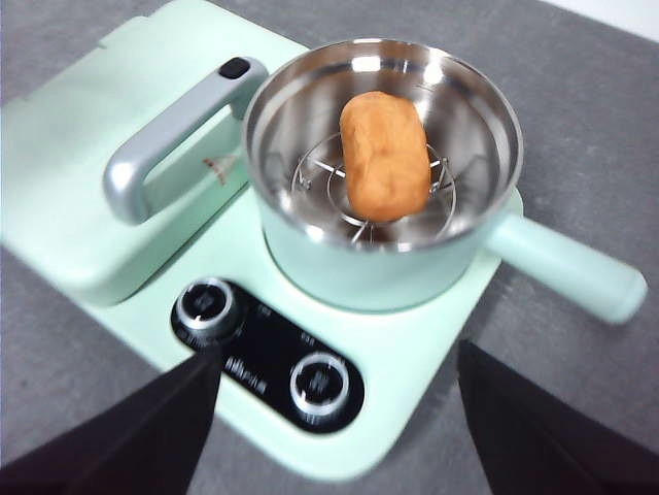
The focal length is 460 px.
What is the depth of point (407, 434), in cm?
31.3
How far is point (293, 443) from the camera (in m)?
0.26
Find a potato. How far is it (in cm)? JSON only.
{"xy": [383, 136], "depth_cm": 26.3}
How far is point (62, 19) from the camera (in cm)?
53.5
